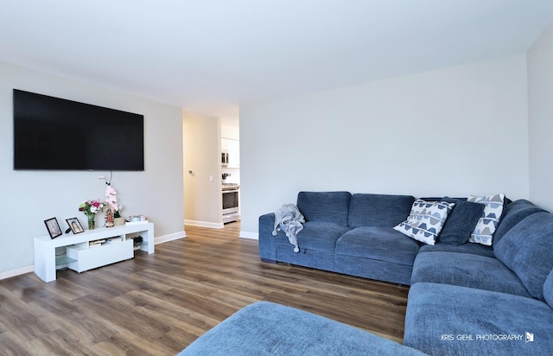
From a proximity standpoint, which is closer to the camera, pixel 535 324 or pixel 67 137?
pixel 535 324

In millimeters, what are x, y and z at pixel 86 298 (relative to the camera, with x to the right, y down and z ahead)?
(-1793, 1140, 2564)

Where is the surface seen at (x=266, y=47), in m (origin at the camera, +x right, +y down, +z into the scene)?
(-0.10, -1.35, 2.79)

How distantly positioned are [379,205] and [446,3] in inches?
86.3

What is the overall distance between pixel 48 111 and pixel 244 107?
280cm

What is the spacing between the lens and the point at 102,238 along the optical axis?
353cm

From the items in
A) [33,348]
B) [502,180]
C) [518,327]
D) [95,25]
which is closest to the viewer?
[518,327]

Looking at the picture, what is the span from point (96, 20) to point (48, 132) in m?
1.90

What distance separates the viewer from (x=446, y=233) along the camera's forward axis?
269 centimetres

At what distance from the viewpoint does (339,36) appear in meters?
2.60

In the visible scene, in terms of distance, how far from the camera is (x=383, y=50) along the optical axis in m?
2.89

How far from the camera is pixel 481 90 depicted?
126 inches

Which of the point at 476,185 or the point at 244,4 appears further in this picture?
the point at 476,185

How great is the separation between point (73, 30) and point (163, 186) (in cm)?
283

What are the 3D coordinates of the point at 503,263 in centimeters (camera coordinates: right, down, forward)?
(168, 64, 201)

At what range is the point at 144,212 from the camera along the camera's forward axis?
178 inches

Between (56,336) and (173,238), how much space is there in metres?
3.03

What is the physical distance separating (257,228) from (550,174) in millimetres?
3878

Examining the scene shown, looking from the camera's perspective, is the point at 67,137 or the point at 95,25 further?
the point at 67,137

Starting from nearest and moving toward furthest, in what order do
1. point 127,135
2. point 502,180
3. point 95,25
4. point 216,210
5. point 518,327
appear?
1. point 518,327
2. point 95,25
3. point 502,180
4. point 127,135
5. point 216,210

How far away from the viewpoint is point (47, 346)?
184 centimetres

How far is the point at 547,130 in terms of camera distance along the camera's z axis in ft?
8.27

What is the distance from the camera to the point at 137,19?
2.27m
